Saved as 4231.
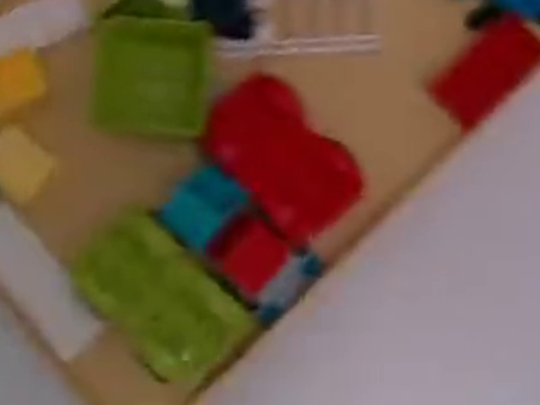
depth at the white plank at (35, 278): 0.382m
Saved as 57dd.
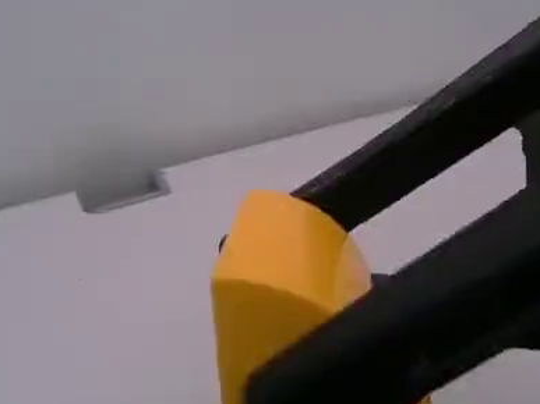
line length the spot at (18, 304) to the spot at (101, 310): 0.050m
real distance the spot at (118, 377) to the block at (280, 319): 0.294m
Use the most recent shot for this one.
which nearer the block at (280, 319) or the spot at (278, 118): the block at (280, 319)
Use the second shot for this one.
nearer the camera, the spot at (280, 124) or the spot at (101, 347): the spot at (101, 347)
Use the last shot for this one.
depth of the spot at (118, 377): 0.323m
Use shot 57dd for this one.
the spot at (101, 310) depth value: 0.359m
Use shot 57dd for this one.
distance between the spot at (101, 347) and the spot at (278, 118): 0.276m
